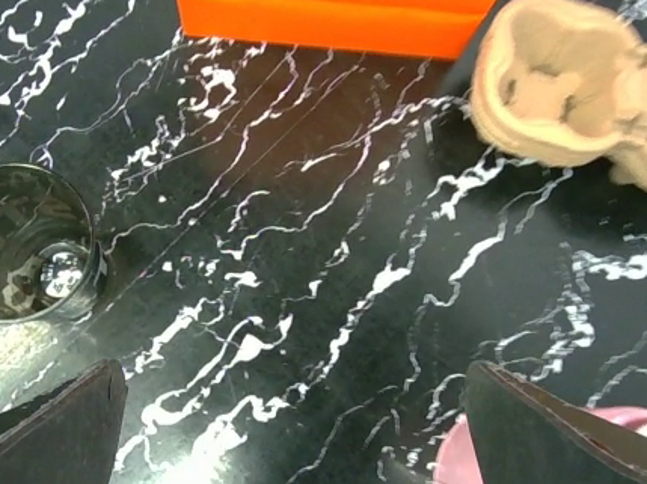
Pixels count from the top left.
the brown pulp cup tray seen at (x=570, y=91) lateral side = right
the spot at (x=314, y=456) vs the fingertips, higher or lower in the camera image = lower
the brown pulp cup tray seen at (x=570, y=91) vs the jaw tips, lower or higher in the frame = higher
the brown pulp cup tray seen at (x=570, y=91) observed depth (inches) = 16.9
